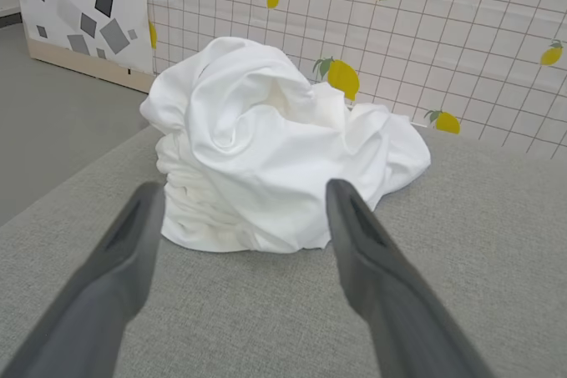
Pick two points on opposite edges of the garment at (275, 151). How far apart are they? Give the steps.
Physical size ≈ 12.6 cm
Opposite edges: (223, 251), (311, 84)
Size in the image = sqrt((311 - 223)^2 + (251 - 84)^2) = 189 px
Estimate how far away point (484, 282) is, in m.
0.27
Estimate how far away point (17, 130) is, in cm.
108.8
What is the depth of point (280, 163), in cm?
24.5
